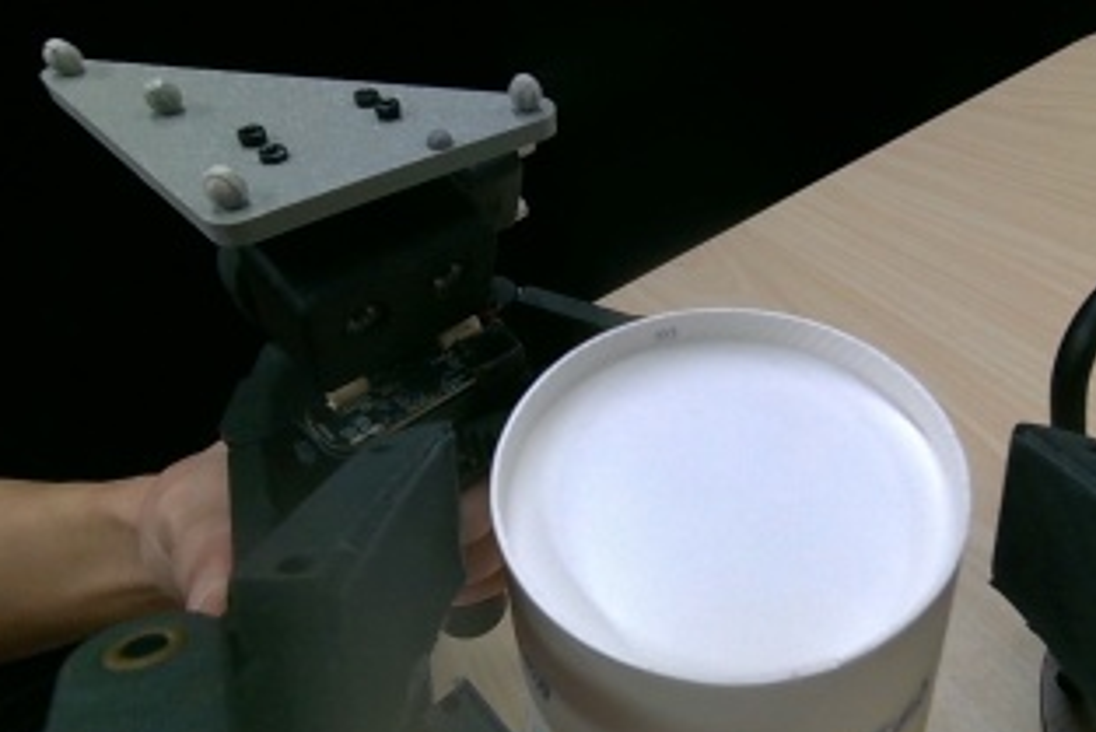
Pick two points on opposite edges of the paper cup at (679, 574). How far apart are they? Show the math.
True size: about 4.4 cm
Edges: (512, 574), (954, 574)
Size in pixels = 954 - 512 = 442 px
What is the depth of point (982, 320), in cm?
34.6
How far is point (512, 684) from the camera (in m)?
0.284
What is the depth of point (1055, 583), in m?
0.085
